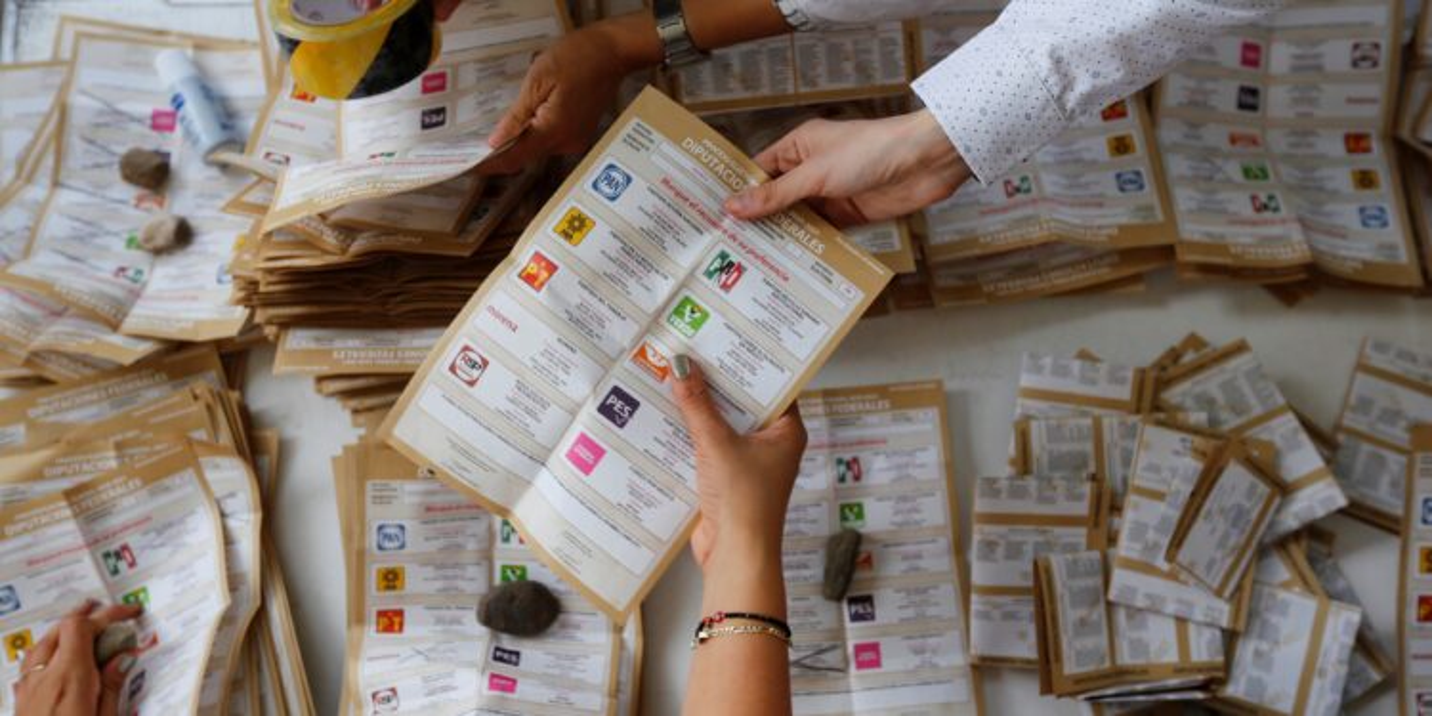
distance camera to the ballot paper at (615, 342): 113 cm.
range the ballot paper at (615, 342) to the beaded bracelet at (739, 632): 21 cm.
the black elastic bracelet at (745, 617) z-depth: 104 cm.
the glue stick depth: 138 cm.
